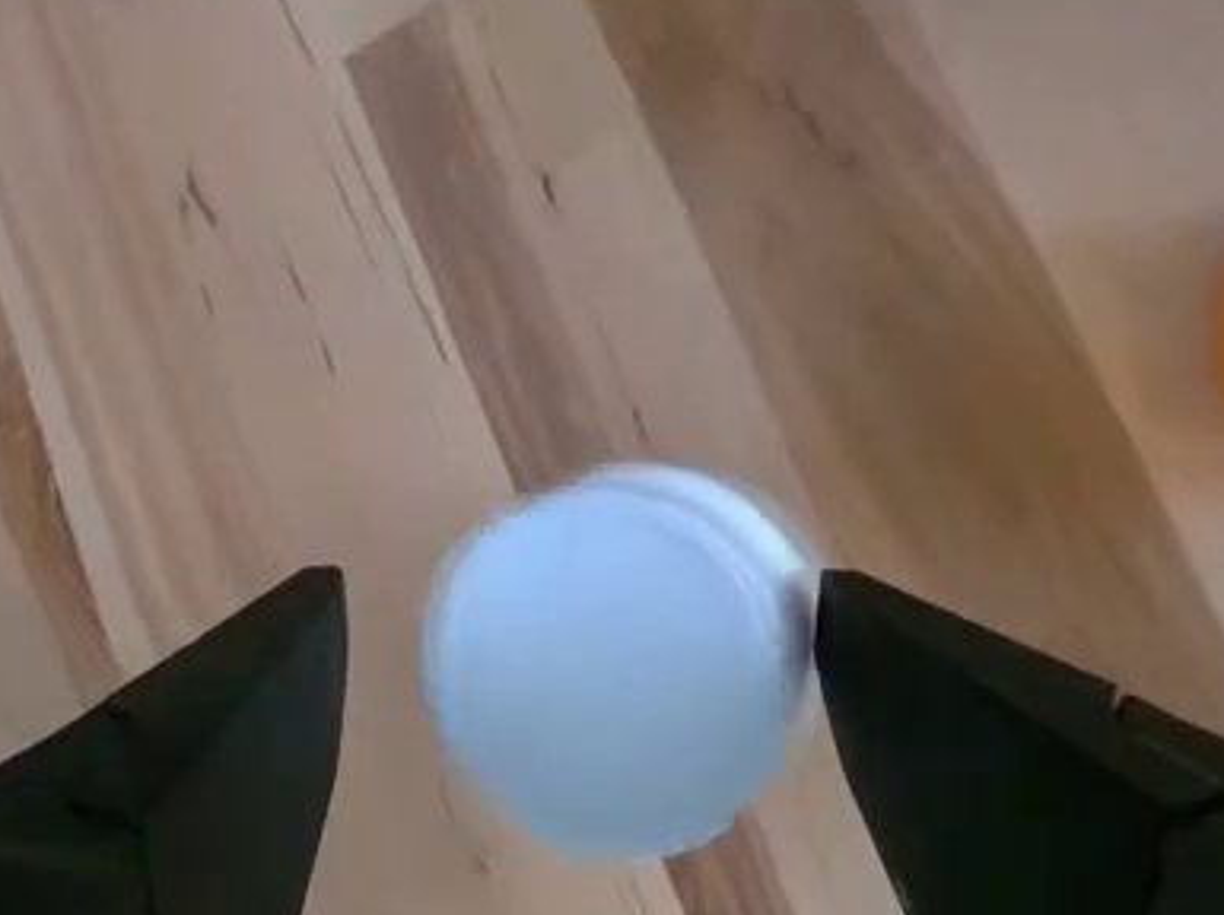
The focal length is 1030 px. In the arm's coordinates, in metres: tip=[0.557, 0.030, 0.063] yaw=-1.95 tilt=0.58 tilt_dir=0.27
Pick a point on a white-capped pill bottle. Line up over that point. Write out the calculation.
White-capped pill bottle: at (618, 656)
Spot straight below the gripper: (594, 608)
Offset right in the image ≈ 0.007 m
Offset up in the image ≈ -0.002 m
Image right, in the arm's axes = (cos(yaw), sin(yaw)) = (cos(-1.95), sin(-1.95)) = (-0.370, -0.929)
Image up, in the arm's axes = (-sin(yaw), cos(yaw)) = (0.929, -0.370)
Move = offset right × image right + offset up × image up = 0.007 × (-0.370, -0.929) + (-0.002) × (0.929, -0.370) = (-0.004, -0.006) m
New position = tip + move = (0.557, 0.030) + (-0.004, -0.006) = (0.553, 0.024) m
Distance to move = √((-0.004)² + (-0.006)²) = 0.007 m
Lined up before moving (within 0.02 m)? 0.007 < 0.02, so yes
